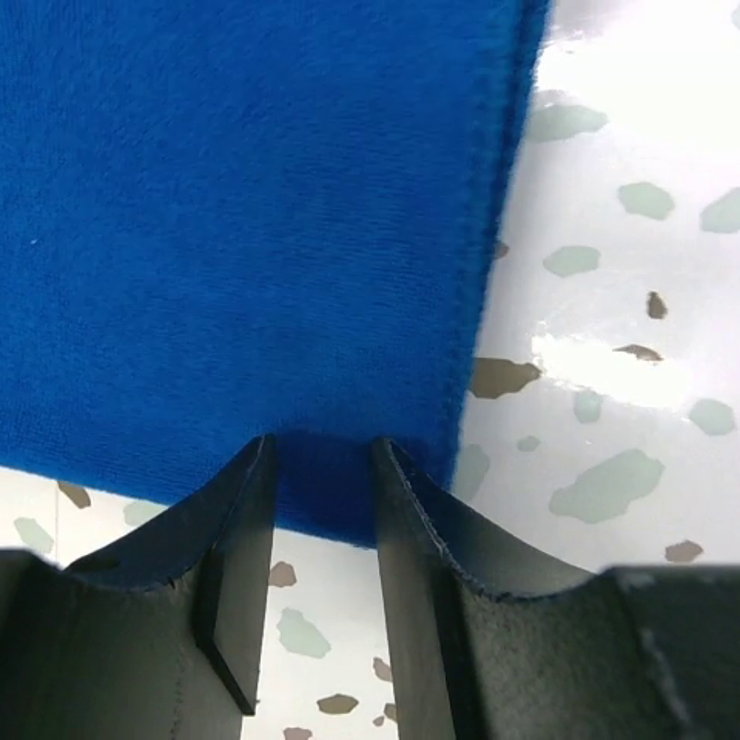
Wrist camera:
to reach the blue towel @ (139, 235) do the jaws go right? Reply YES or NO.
NO
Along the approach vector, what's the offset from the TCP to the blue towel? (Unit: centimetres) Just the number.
4.0
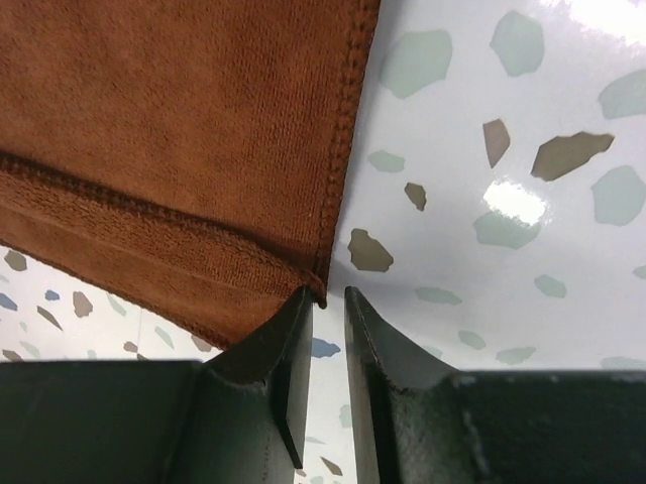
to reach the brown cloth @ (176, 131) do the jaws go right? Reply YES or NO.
NO
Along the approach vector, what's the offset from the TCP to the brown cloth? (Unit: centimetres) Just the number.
3.0
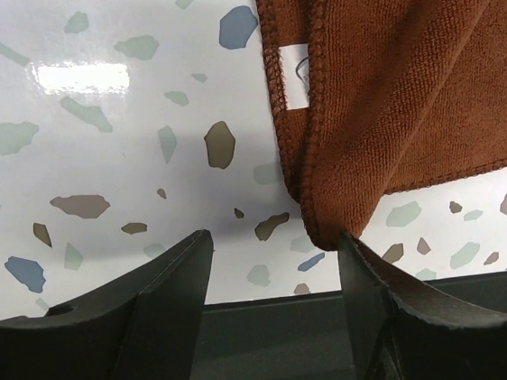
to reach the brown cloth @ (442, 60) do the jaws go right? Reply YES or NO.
YES
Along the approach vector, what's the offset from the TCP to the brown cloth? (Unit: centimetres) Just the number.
3.3
